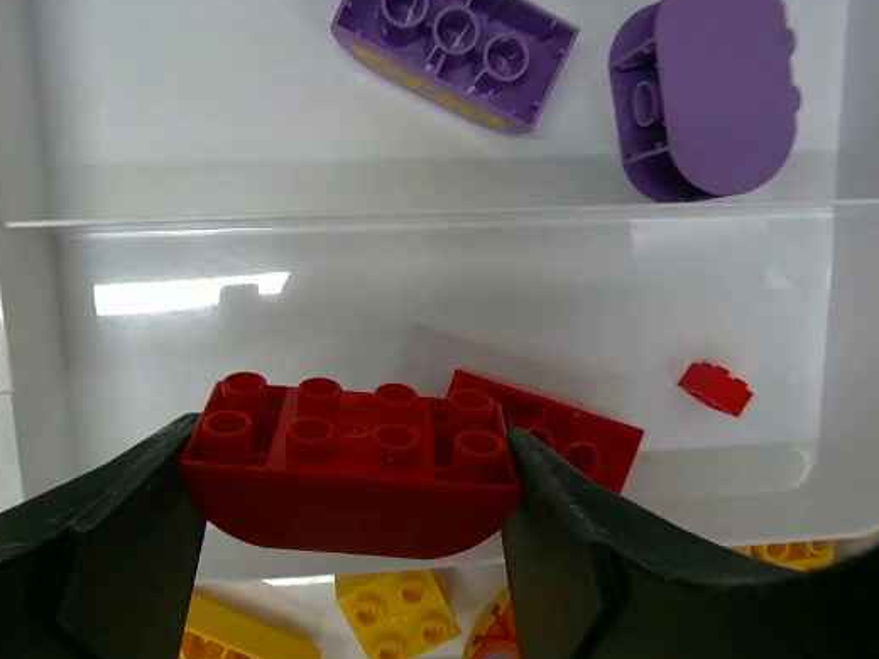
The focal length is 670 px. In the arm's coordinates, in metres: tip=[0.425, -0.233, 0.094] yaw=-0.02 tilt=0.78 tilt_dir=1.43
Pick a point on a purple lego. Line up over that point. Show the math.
Purple lego: at (423, 19)
Going straight down, the gripper lands at: (353, 436)
Gap right in the picture ≈ 0.022 m
Gap up in the picture ≈ 0.107 m
Picture right, in the arm's axes = (cos(yaw), sin(yaw)) = (cos(-0.02), sin(-0.02)) = (1.000, -0.020)
Picture up, in the arm's axes = (-sin(yaw), cos(yaw)) = (0.020, 1.000)
Move = gap right × picture right + gap up × picture up = 0.022 × (1.000, -0.020) + 0.107 × (0.020, 1.000) = (0.024, 0.107) m
Target = tip + move = (0.425, -0.233) + (0.024, 0.107) = (0.449, -0.126) m
Length of the move = √(0.024² + 0.107²) = 0.110 m
Lined up already (within 0.02 m)? 0.110 ≥ 0.02, so no
